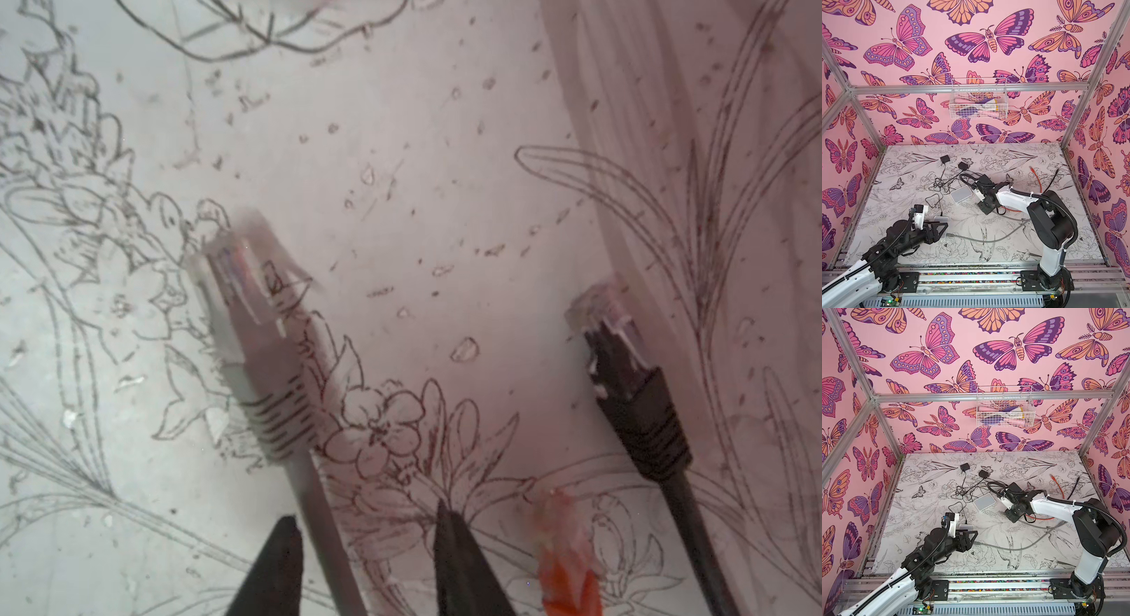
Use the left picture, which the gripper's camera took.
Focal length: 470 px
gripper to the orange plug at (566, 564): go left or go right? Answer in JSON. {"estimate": "right"}
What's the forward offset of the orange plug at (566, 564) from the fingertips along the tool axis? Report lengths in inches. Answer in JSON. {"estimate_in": 0.5}
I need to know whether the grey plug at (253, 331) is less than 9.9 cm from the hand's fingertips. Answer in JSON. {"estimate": true}
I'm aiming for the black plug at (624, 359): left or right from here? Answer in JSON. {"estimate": "right"}
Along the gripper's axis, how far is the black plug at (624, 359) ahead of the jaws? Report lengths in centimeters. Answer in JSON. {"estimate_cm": 2.1}
